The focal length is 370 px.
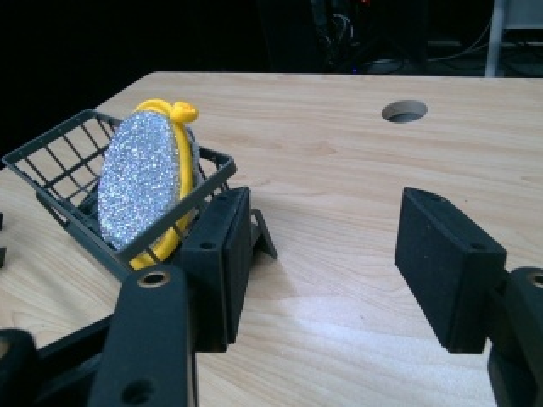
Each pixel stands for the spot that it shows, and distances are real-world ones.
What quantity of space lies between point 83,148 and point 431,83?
49.4 centimetres

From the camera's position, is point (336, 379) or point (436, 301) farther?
point (336, 379)

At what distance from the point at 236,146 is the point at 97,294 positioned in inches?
8.64

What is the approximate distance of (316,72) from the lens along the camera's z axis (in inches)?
65.18

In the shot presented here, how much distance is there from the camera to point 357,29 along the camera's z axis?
1794mm

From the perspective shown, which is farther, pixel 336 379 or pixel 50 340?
pixel 50 340

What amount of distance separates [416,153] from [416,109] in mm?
100

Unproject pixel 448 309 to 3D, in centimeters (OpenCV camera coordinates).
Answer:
(3.8, 2.3, 7.7)

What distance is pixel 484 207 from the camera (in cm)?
27.9

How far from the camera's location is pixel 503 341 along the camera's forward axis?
0.067 metres

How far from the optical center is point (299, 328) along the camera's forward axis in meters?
0.251

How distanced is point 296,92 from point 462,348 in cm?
47.6

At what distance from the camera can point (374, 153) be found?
1.202ft

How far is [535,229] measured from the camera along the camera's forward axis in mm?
252

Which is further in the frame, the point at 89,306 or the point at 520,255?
the point at 89,306

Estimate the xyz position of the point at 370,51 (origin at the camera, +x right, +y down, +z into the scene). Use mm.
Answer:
(512, -781, 1862)

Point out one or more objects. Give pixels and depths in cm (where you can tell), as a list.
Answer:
- basket [63, 170]
- disc [139, 180]: 24.7 cm

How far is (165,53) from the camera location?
133.0 centimetres
